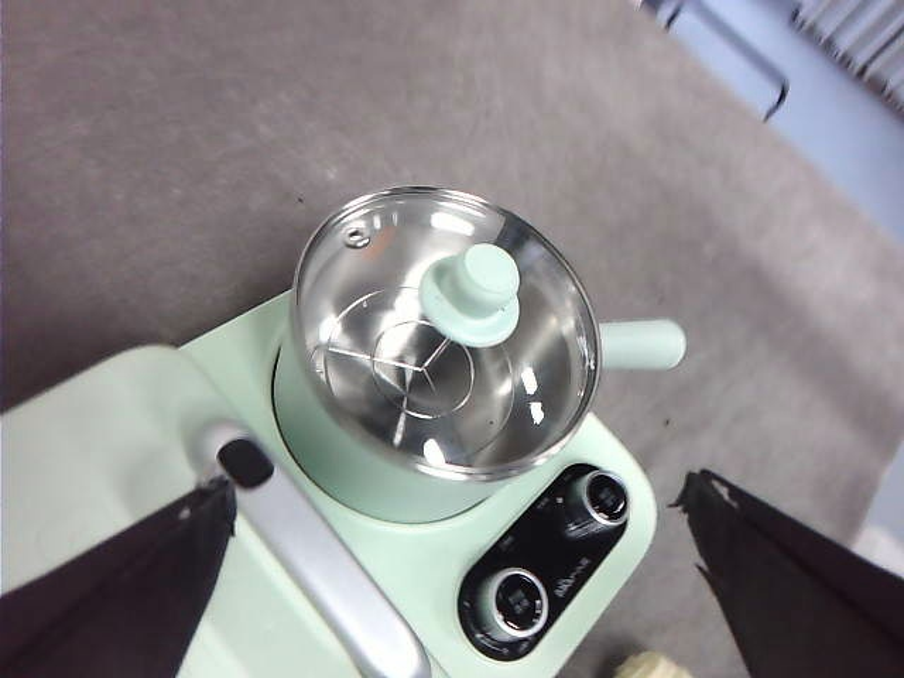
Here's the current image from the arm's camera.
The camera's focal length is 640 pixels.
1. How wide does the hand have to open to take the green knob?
4.4 centimeters
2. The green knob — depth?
27.7 centimeters
